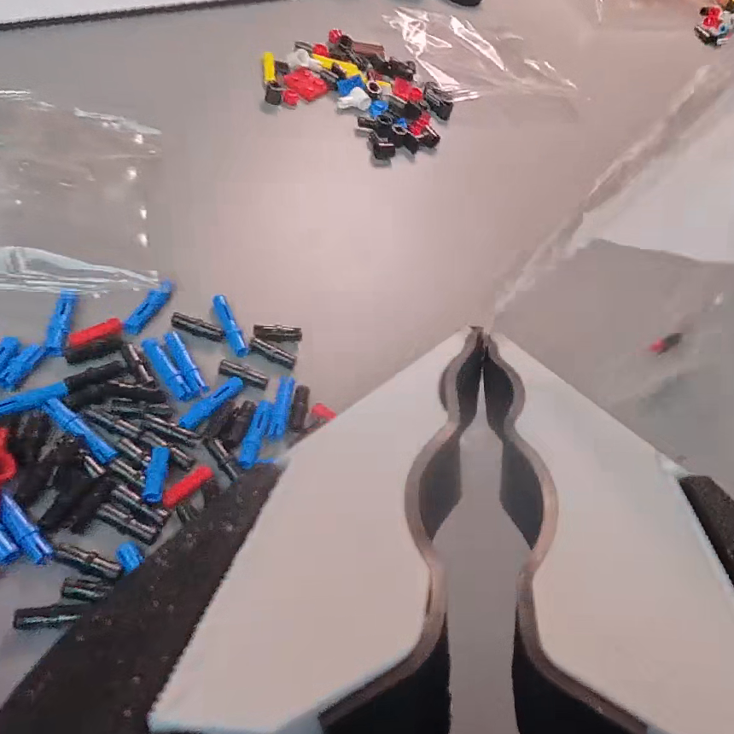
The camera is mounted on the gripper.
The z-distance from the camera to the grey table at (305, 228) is 11in.
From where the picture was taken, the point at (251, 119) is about 13in away.
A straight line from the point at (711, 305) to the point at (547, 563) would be 13in long.
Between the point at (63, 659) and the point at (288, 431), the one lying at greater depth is the point at (288, 431).
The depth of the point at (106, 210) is 10in.
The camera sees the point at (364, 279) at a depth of 11in.
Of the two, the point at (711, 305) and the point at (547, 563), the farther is the point at (711, 305).
